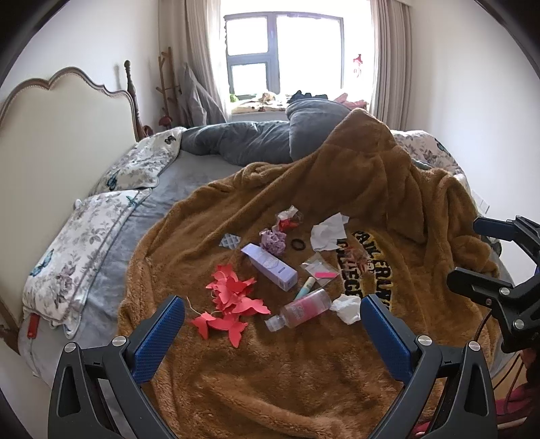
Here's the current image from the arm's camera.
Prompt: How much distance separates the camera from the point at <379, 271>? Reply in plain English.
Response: Looking through the camera, the point at <379, 271> is about 437 millimetres away.

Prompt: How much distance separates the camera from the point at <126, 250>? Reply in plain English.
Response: Looking through the camera, the point at <126, 250> is about 534 millimetres away.

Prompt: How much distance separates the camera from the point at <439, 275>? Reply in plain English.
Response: Looking through the camera, the point at <439, 275> is about 378 millimetres away.

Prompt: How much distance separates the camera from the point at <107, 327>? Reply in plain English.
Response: Looking through the camera, the point at <107, 327> is about 336 millimetres away.

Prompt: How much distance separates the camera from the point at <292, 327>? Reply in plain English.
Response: Looking through the camera, the point at <292, 327> is about 345 millimetres away.

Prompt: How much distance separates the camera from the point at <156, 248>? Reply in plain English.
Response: Looking through the camera, the point at <156, 248> is about 519 millimetres away.

